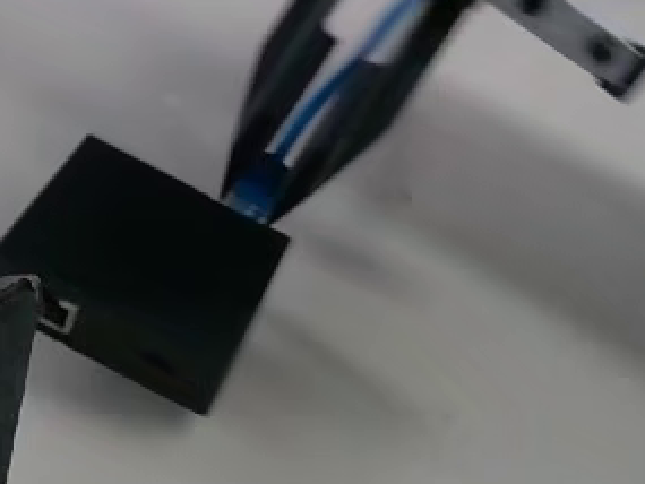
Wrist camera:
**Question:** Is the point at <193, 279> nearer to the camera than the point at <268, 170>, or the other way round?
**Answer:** the point at <193, 279>

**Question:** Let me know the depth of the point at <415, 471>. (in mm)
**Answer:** 197 mm

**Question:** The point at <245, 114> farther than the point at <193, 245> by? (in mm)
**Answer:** 32 mm

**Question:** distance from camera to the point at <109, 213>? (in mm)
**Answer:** 190 mm

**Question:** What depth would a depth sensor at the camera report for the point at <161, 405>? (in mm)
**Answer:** 193 mm

